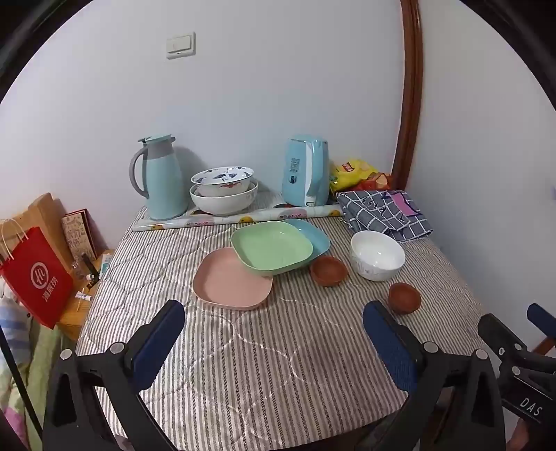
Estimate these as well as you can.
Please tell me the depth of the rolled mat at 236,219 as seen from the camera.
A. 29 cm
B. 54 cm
B. 54 cm
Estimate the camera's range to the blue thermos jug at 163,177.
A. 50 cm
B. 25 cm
A. 50 cm
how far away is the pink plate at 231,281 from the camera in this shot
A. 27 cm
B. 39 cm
B. 39 cm
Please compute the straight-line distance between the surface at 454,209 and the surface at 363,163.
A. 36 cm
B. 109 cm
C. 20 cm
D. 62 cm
A. 36 cm
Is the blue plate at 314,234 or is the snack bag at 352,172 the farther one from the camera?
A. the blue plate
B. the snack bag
B. the snack bag
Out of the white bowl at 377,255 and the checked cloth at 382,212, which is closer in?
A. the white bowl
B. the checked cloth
A. the white bowl
